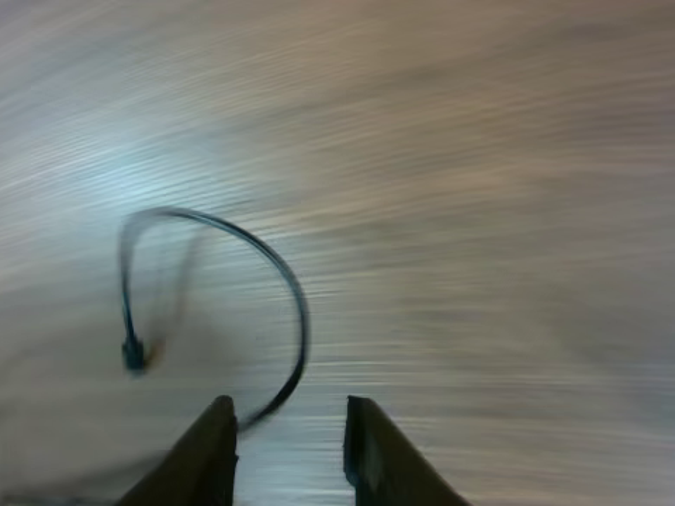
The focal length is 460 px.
1. What's the camera's distance to the point at (206, 215)?
21.3 cm
2. What's the camera's distance to the point at (20, 186)?
24.4 cm
3. What's the camera's distance to the point at (550, 42)?
17.1 cm
4. What's the camera's distance to the point at (574, 189)?
17.3 cm
5. What's the camera's distance to the point at (37, 172)?
23.9 cm
6. What's the camera's distance to the point at (215, 128)?
20.9 cm
